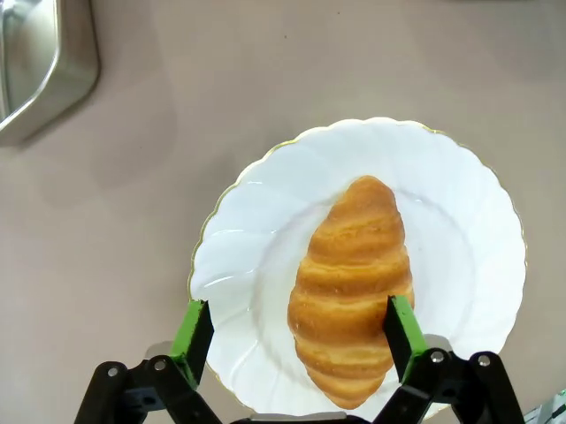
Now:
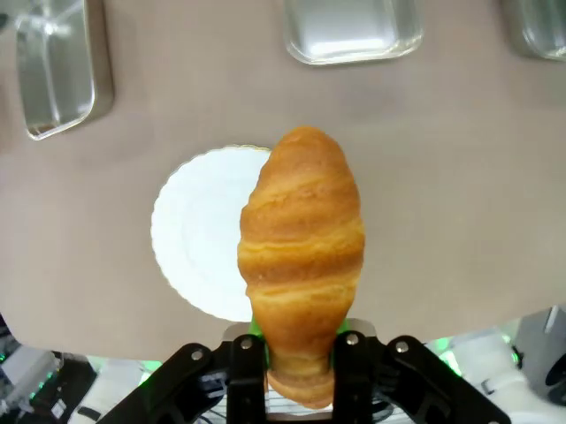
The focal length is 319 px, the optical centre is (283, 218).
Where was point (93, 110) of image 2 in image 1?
[57, 78]
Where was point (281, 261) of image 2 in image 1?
moved
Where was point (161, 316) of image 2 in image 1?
out of view
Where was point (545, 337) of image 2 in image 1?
out of view
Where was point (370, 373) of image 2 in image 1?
on the gripper
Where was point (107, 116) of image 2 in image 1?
[88, 104]
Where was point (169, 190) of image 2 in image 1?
[222, 226]
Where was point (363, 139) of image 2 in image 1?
[535, 100]
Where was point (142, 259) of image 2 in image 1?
hidden
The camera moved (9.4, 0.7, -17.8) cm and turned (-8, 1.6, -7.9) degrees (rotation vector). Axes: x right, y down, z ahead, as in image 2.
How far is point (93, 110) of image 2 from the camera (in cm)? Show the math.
In image 1: (57, 78)
Lens distortion: too large to triangulate
Depth: about 29.3 cm
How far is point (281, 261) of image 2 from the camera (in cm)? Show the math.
In image 1: it moved, so can't triangulate
Depth: about 11.6 cm
